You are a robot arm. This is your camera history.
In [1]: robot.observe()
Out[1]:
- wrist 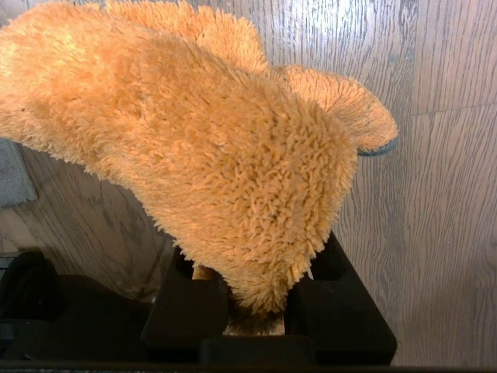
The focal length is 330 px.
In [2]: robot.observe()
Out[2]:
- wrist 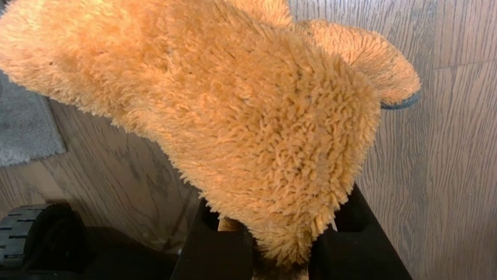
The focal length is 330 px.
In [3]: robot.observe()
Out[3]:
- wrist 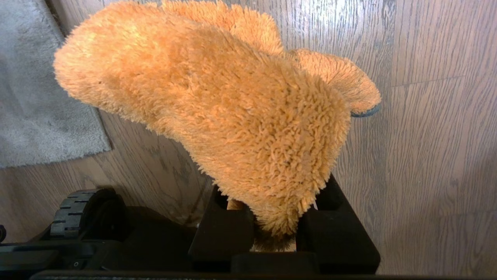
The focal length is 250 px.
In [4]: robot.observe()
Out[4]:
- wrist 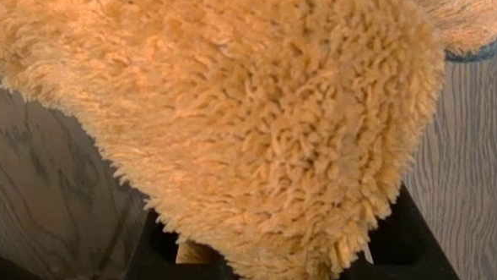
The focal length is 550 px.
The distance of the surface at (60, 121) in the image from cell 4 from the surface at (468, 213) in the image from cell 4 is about 0.40 m.
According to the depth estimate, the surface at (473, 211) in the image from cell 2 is 0.55 m from the camera.
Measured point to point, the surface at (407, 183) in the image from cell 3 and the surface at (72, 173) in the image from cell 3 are 0.70 m apart.
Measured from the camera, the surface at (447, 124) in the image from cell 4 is 0.50 m away.
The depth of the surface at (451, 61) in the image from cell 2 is 0.44 m.
